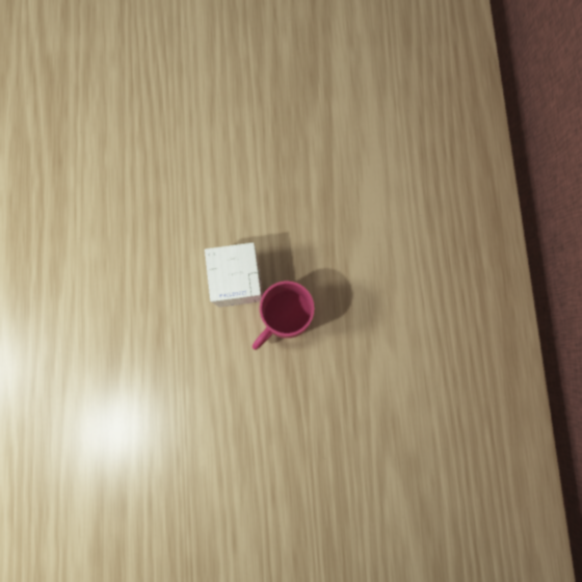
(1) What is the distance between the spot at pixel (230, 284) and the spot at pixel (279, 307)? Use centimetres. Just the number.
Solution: 10.1
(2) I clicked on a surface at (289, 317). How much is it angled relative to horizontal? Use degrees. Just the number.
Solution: 0
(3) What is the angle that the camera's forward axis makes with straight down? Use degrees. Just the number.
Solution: 8
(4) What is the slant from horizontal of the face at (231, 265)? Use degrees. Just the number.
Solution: 0
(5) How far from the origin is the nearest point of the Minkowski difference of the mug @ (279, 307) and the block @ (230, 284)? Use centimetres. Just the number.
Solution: 0.5
